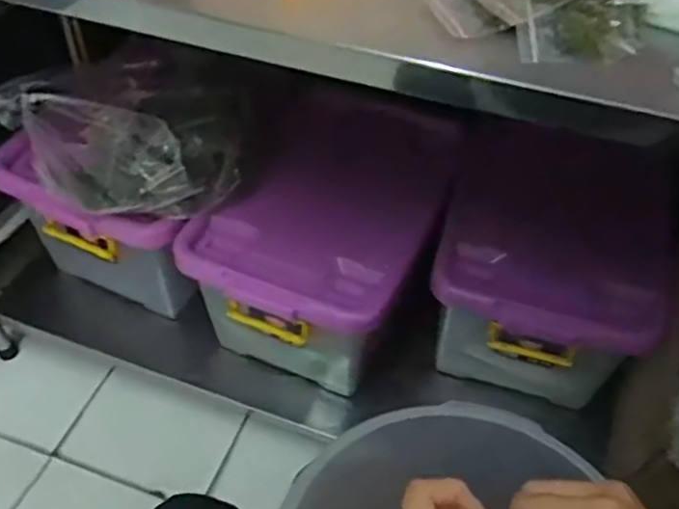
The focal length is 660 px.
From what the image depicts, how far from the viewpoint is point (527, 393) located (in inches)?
46.09

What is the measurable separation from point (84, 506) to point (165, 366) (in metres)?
0.294

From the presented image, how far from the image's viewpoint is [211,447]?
3.911ft

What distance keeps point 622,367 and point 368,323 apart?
0.416 meters

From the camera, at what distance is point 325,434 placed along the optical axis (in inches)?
44.02

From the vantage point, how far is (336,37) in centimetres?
70.8

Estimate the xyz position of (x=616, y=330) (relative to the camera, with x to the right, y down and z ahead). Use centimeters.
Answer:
(40.8, 11.6, 96.2)

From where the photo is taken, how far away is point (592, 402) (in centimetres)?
114.2

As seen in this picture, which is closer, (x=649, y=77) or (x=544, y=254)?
(x=649, y=77)

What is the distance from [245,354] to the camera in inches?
48.96

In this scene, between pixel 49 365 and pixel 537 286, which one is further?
pixel 49 365

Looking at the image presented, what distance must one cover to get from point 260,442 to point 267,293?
1.053 feet

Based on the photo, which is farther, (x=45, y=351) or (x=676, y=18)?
(x=45, y=351)

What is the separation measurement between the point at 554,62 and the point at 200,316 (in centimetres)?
87.4

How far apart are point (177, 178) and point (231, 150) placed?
134mm

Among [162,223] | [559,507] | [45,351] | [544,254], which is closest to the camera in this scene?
[559,507]

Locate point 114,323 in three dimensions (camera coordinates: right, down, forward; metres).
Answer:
(-0.459, 0.147, 1.337)

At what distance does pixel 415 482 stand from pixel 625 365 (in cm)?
77.9

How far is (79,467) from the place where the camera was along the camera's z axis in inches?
46.56

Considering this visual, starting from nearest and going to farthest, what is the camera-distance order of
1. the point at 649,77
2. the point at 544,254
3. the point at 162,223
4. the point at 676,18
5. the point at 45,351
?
the point at 649,77
the point at 676,18
the point at 544,254
the point at 162,223
the point at 45,351

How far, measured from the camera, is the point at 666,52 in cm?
55.6

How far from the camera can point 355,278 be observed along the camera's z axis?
1.029 meters

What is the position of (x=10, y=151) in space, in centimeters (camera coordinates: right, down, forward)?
(-53.7, -16.1, 109.5)
